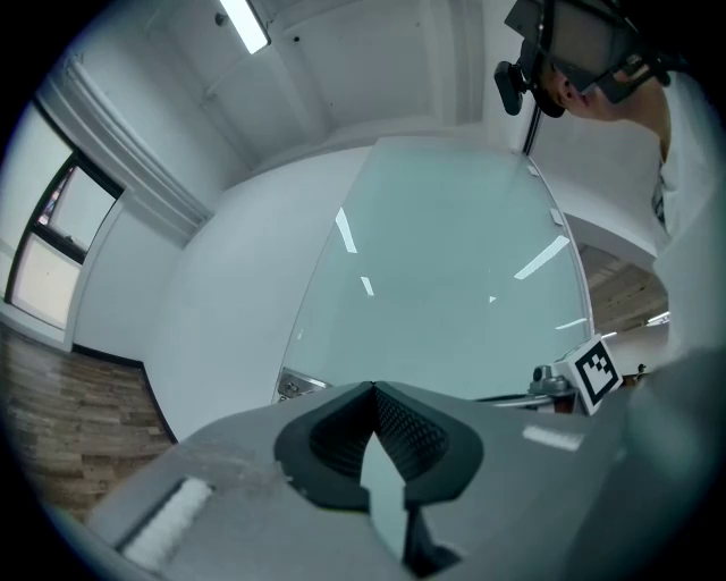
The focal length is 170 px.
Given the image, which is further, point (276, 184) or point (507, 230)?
point (276, 184)

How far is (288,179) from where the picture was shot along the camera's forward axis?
1013mm

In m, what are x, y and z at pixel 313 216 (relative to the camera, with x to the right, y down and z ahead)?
(-0.237, -0.346, 0.715)

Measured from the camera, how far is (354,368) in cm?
40.4

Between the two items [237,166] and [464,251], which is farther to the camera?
[237,166]

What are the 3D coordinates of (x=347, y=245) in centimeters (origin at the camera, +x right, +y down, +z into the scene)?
(-6.1, -15.5, 54.5)

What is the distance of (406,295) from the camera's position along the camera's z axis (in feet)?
1.441

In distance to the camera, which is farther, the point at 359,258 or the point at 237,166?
the point at 237,166

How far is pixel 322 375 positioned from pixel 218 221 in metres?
1.676

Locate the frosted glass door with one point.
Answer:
(453, 272)

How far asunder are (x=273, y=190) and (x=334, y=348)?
119.0 centimetres

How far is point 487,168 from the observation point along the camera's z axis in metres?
0.549

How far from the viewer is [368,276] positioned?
0.486m

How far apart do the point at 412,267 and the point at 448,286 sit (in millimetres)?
111

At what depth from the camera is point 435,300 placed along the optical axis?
0.417 meters

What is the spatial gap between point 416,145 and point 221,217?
1.642 m

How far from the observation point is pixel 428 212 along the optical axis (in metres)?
0.522

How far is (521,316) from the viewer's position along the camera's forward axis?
13.68 inches
